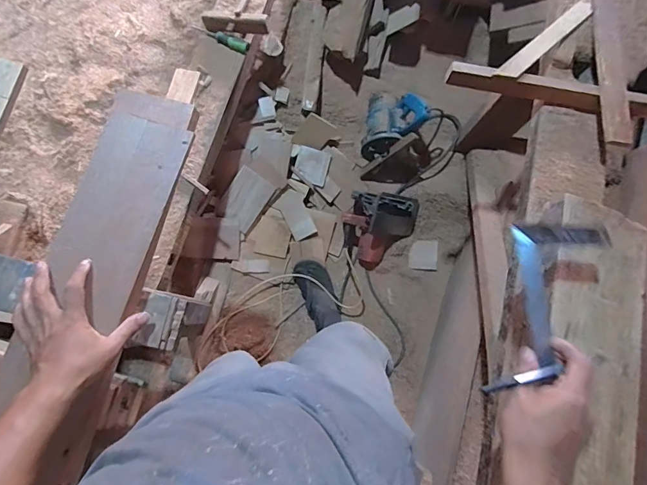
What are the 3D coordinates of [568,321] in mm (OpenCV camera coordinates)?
(347, 112, 598)

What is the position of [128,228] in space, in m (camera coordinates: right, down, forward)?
(-0.283, -0.020, 0.582)

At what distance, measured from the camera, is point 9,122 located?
1369 millimetres

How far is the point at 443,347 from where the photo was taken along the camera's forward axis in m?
1.185

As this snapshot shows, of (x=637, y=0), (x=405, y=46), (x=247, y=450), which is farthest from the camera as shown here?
(x=405, y=46)

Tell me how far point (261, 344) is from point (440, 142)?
88.9cm

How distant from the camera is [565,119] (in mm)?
772

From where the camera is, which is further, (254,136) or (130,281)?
(254,136)

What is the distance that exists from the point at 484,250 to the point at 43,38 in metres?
1.654

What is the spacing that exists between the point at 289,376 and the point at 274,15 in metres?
1.118

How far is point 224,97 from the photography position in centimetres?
113.4

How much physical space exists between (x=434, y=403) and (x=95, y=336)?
890mm

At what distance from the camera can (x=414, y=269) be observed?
4.597 ft

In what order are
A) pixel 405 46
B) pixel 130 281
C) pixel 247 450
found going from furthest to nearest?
pixel 405 46 → pixel 130 281 → pixel 247 450

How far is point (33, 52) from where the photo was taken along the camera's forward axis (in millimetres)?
1419

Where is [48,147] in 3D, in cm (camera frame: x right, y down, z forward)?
(-96.9, -33.3, 140.2)

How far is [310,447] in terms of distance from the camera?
355mm

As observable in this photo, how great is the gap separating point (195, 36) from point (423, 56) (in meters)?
0.812

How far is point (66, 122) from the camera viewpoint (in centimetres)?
139.0

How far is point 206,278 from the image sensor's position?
1.313m

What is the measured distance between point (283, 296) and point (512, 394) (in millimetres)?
970

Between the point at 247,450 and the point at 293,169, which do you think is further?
the point at 293,169

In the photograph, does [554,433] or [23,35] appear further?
[23,35]
